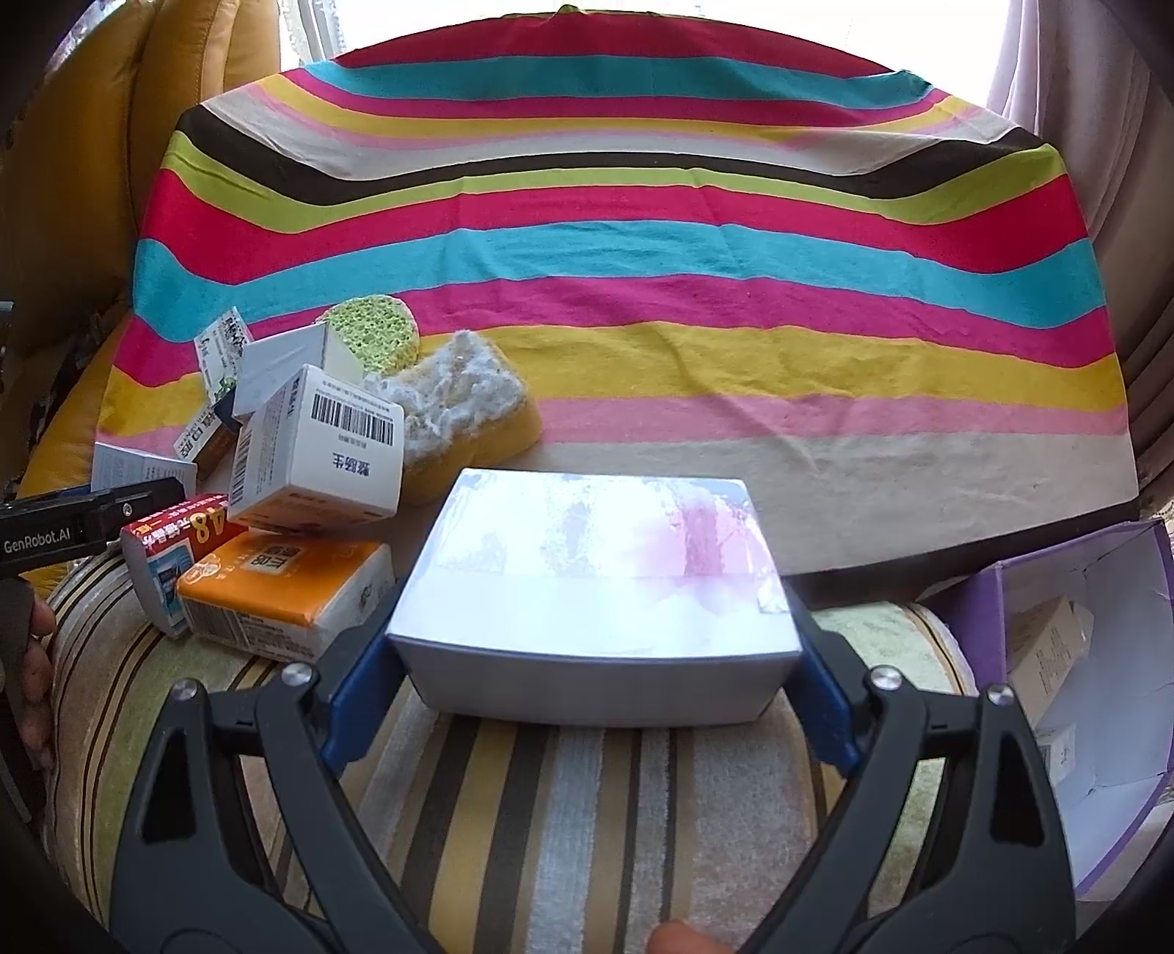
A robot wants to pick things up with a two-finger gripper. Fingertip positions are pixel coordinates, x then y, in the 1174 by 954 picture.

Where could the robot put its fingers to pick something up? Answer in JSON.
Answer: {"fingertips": [[221, 410], [360, 374]]}

